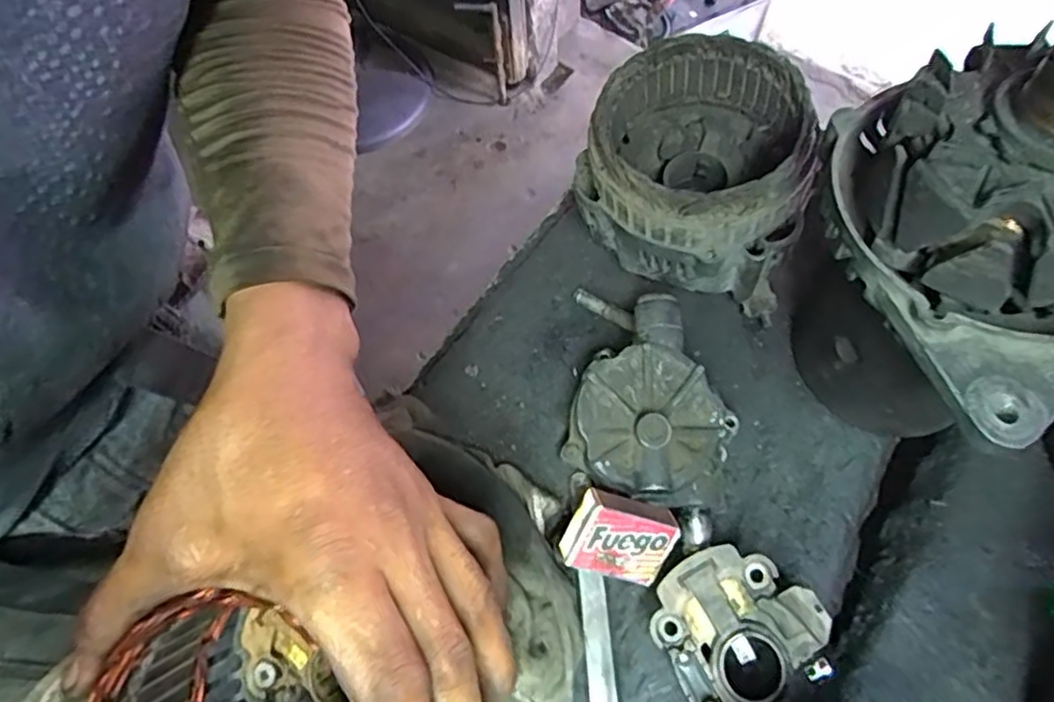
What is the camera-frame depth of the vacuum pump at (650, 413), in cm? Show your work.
Opposite edges: (658, 294), (658, 503)
Actual size across the view ≈ 12.2 cm
Apparent size = 503 − 294 = 209 px
Focal length ≈ 660 px
Depth = focal length × actual size ÷ apparent size = 660 × 12.2 ÷ 209 = 38.5 cm
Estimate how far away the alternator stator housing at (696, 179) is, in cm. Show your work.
Opposite edges: (742, 38), (661, 282)
Actual size across the view ≈ 16.1 cm
Apparent size = √((742 − 661)² + (282 − 38)²) = 257 px
Depth = focal length × actual size ÷ apparent size = 660 × 16.1 ÷ 257 = 41.3 cm
